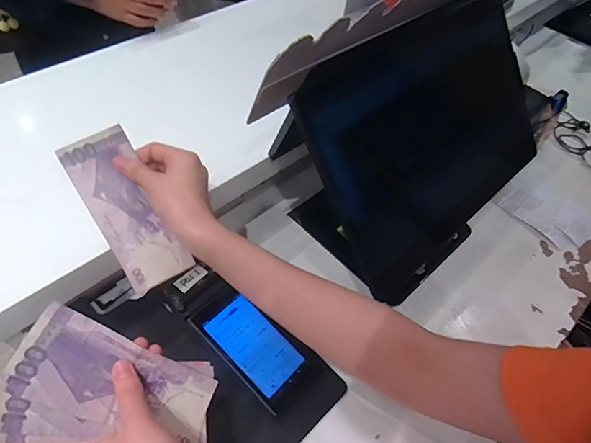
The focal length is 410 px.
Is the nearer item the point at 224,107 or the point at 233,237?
the point at 233,237

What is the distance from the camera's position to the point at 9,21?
0.755 m

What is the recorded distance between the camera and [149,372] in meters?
0.339

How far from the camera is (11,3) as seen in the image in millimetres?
703

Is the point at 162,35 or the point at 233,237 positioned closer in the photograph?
the point at 233,237

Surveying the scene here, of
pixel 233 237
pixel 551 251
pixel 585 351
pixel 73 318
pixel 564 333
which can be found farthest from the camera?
pixel 551 251

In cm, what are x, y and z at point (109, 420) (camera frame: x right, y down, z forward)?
(-13.8, 14.8, 30.2)

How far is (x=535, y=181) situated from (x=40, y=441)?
79.7cm

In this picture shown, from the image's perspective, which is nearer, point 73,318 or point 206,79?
point 73,318

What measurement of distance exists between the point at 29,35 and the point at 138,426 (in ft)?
2.656

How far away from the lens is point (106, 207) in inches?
15.33

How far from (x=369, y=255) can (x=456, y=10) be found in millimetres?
343

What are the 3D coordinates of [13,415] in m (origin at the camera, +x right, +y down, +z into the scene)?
(-0.185, 0.127, 0.267)

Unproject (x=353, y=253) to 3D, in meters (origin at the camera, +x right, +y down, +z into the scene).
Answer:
(0.087, 0.047, 0.603)

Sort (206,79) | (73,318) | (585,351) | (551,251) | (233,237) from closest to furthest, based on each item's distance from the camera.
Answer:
(585,351)
(73,318)
(233,237)
(551,251)
(206,79)

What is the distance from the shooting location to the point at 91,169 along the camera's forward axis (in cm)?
39.9

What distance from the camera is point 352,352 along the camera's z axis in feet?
1.193

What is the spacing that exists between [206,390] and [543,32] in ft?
4.447

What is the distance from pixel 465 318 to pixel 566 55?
0.953 m

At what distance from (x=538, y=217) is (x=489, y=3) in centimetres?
36.3

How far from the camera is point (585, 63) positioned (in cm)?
108.5

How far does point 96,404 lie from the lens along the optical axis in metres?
0.305

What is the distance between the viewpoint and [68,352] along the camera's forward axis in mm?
307
